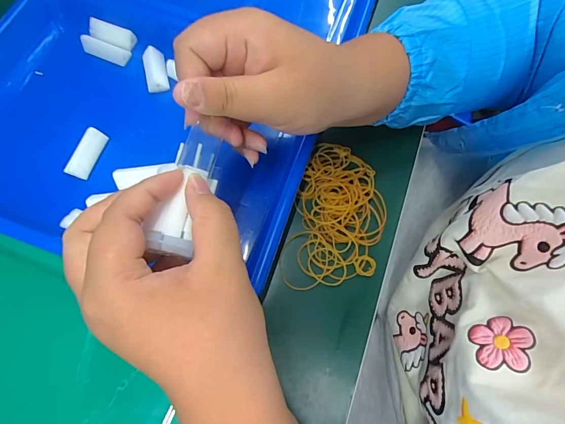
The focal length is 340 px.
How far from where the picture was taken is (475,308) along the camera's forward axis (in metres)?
0.23

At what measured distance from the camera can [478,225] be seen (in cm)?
22.7

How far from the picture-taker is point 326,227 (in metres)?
0.29

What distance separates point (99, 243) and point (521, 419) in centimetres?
22.8

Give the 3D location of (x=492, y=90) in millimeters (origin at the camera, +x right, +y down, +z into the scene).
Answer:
(186, -107, 299)

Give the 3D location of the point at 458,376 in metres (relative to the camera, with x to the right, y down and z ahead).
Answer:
(0.110, 0.102, 0.211)

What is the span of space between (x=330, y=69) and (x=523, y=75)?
0.686ft

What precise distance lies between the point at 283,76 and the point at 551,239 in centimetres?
19.3

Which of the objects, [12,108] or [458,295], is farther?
[12,108]

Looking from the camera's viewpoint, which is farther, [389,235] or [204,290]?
[389,235]

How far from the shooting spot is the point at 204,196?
0.20 metres

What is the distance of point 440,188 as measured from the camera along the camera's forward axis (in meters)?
0.44

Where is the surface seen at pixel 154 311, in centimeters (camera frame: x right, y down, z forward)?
(-5.9, 4.6, 15.7)

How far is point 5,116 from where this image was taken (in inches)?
12.74

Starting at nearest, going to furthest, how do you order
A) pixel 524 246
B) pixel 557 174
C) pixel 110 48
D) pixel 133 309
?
1. pixel 133 309
2. pixel 557 174
3. pixel 524 246
4. pixel 110 48

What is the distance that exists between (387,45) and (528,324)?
0.21 metres

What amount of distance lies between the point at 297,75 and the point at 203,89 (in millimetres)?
58

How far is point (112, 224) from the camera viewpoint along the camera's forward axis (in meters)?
0.17

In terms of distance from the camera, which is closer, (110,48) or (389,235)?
(389,235)

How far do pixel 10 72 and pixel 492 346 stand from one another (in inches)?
18.48

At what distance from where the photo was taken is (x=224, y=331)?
0.541ft

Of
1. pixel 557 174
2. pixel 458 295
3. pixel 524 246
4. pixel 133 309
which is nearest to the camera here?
pixel 133 309

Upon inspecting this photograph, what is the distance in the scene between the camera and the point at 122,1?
1.099 feet
